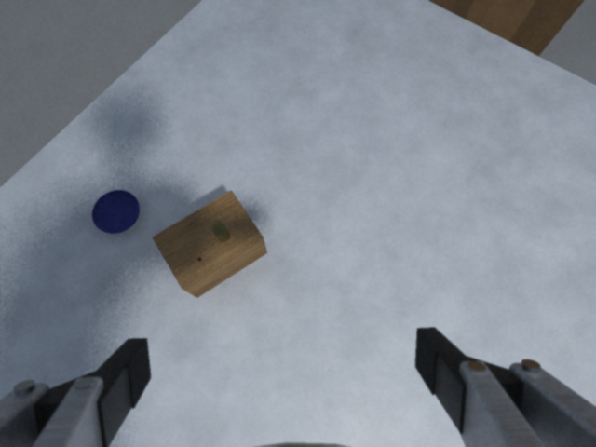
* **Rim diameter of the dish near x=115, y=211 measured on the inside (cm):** 5.9
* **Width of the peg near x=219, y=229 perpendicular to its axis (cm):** 1.5
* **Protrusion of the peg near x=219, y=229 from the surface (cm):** 2.5
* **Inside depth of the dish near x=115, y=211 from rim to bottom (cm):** 0.7
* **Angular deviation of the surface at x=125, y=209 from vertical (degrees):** 90
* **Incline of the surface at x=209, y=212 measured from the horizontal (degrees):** 0
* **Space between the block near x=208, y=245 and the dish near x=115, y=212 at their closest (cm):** 6.4
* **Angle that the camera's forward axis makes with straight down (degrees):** 19
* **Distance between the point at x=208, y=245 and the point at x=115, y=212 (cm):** 17.5
